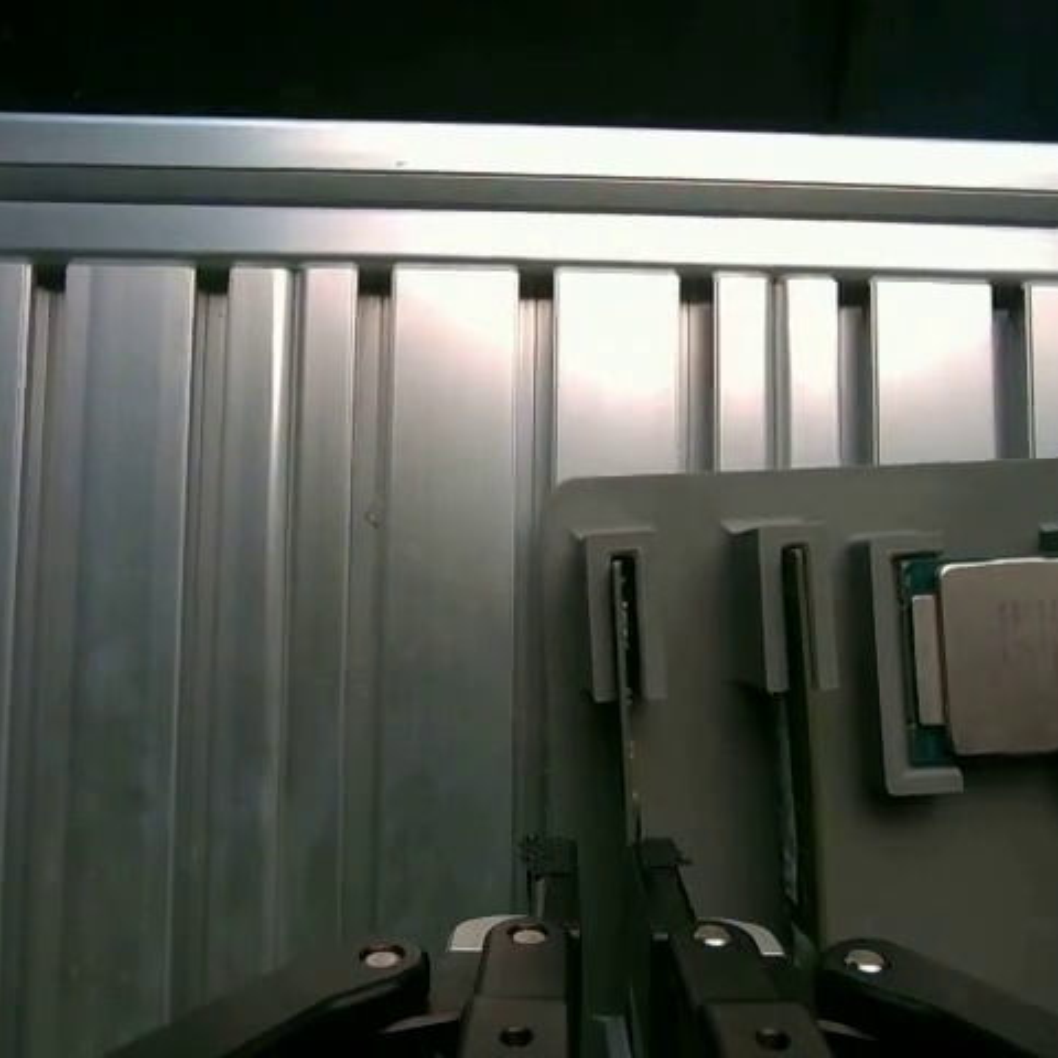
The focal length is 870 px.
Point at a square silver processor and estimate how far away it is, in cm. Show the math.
Location: (1026, 638)
Opposite edges: (1021, 558), (1033, 752)
Apparent size = √((1033 − 1021)² + (752 − 558)²) = 194 px
True size ≈ 4.3 cm
Depth = focal length × true size ÷ apparent size = 870 × 4.3 ÷ 194 = 19.3 cm
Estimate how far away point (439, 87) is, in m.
1.107
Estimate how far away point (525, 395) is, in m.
0.212
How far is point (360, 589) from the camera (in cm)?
20.6
